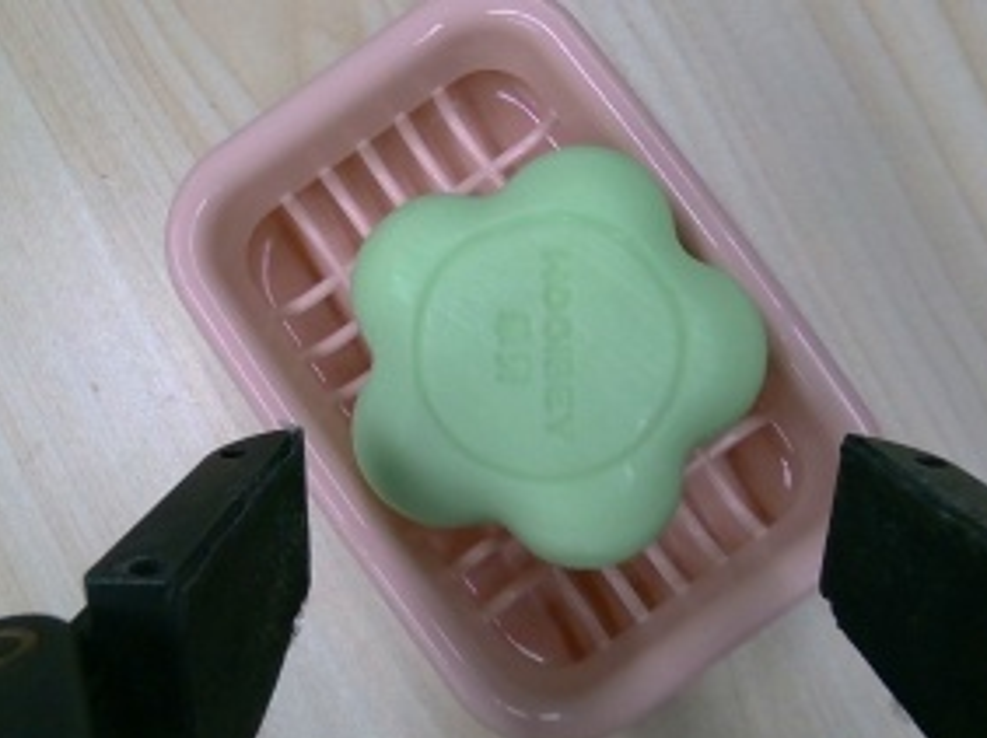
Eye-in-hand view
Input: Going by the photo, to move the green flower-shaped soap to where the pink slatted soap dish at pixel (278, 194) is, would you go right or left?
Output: left
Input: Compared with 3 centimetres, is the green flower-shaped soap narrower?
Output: no
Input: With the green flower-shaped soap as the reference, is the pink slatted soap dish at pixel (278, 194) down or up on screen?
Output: up
